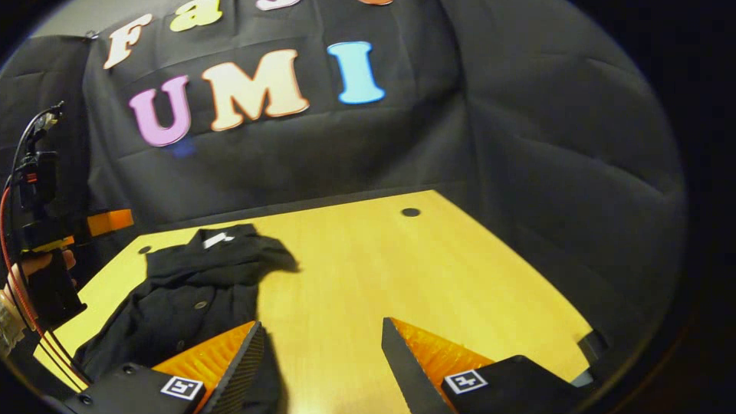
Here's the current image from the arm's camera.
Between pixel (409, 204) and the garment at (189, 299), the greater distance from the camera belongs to pixel (409, 204).
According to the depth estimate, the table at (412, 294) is 0.378 m from the camera.
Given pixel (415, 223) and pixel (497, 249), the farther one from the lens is pixel (415, 223).
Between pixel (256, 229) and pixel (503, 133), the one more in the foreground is pixel (256, 229).
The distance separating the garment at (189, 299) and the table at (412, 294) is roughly 0.389 m.
